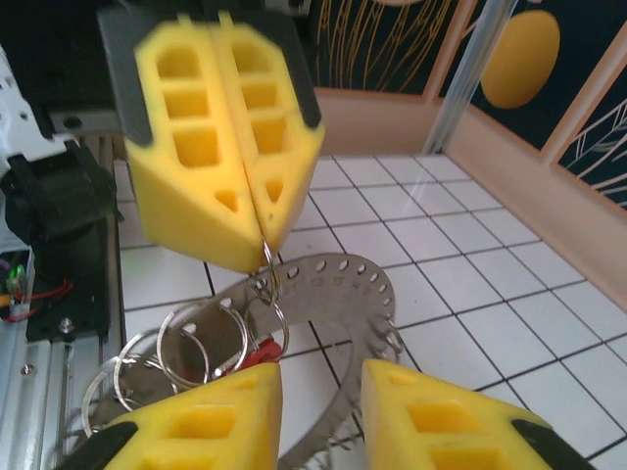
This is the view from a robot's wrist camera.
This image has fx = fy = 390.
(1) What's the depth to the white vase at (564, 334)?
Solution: This image doesn't seem to have a white vase in it.
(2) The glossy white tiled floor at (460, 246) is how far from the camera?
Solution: About 641 mm
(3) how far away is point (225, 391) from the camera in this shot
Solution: About 75 mm
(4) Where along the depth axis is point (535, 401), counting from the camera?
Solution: About 440 mm
